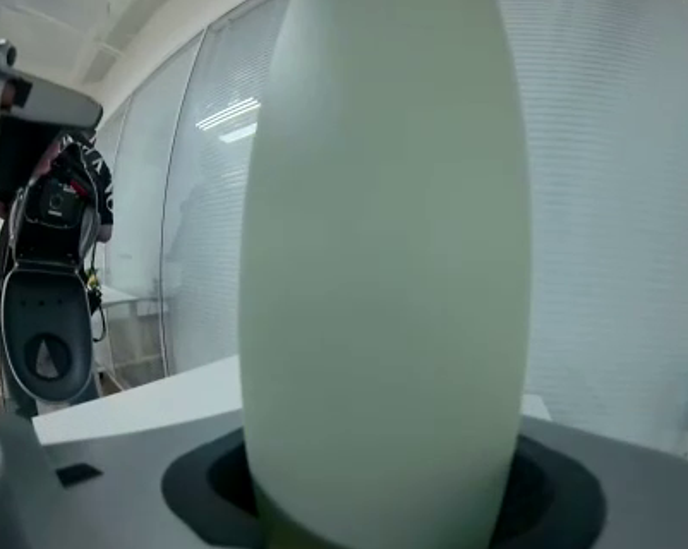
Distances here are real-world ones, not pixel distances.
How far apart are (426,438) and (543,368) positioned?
0.606m

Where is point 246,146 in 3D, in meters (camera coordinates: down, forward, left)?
(-0.444, 0.844, 0.351)

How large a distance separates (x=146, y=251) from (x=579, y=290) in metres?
1.745

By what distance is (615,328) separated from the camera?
37.8 centimetres

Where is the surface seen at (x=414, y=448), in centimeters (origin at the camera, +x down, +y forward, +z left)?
(4.4, 5.6, -1.6)

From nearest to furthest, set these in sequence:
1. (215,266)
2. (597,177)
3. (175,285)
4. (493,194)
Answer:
(493,194) → (597,177) → (215,266) → (175,285)

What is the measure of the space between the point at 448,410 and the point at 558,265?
58.3 cm

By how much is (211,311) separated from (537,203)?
3.567 feet

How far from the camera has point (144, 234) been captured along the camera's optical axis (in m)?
1.238

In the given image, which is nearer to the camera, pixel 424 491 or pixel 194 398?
pixel 424 491

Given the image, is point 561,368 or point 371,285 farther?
point 561,368

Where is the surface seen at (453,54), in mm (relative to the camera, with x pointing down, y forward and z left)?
(-59, 52, -27)

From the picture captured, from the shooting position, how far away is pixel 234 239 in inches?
34.39

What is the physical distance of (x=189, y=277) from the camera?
1.016 meters

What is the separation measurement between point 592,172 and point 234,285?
1.074 meters

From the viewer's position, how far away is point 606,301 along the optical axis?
390 millimetres

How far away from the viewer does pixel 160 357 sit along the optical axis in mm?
1181

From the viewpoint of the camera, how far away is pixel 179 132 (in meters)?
1.082

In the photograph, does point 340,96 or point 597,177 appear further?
point 597,177

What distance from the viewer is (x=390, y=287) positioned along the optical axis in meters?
0.058

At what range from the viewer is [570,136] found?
1.351ft

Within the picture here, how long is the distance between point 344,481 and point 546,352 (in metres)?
0.606

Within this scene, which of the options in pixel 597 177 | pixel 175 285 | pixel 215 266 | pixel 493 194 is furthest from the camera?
pixel 175 285
